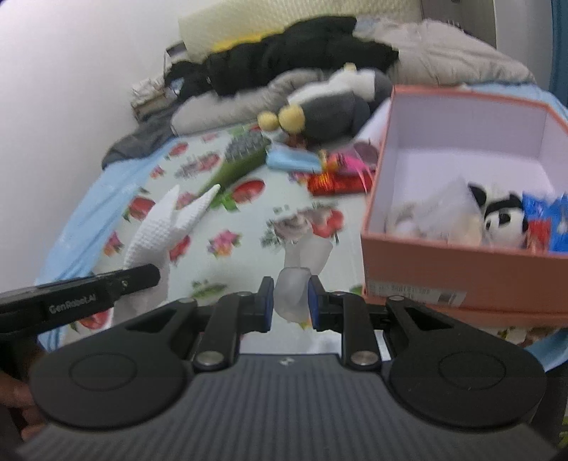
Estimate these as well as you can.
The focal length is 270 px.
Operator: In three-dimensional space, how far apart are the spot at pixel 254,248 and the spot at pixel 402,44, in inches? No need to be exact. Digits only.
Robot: 35
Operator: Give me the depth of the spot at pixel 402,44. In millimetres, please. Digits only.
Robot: 731
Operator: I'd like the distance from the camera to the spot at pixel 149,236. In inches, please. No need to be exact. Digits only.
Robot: 8
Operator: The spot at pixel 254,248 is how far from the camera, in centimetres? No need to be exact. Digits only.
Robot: 38
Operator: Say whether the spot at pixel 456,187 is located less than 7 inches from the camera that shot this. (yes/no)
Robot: no
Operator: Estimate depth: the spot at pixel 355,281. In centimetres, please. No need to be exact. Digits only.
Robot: 30
